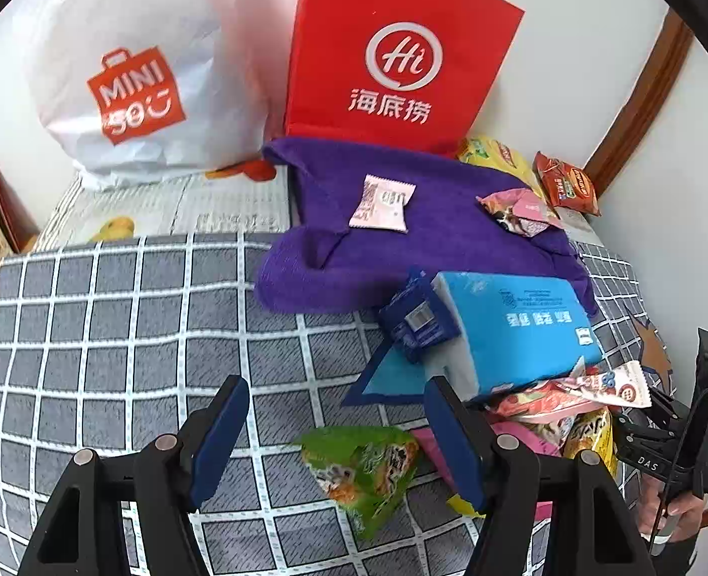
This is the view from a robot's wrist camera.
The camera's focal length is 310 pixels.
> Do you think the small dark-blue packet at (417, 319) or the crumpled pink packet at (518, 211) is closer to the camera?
small dark-blue packet
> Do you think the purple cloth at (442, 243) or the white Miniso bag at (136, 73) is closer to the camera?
white Miniso bag
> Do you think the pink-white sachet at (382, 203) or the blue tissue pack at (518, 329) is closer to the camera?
blue tissue pack
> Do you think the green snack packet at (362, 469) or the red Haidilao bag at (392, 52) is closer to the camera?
green snack packet
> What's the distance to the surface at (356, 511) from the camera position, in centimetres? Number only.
12.9
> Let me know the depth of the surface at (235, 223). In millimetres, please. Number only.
264
